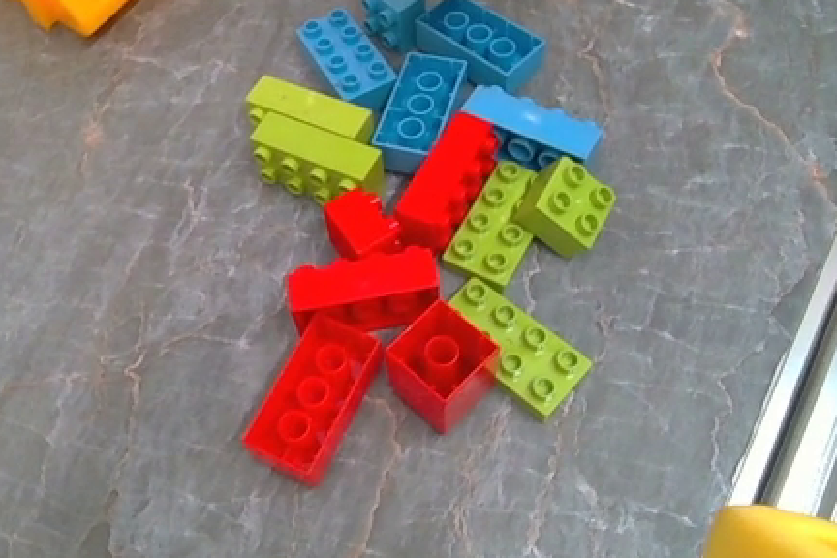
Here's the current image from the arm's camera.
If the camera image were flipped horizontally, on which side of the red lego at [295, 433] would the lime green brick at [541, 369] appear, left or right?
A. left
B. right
A. left
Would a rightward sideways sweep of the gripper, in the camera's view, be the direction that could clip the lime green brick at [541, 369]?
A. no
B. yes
B. yes
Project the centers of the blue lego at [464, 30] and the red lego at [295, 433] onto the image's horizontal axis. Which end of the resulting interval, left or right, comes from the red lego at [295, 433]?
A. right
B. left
B. left
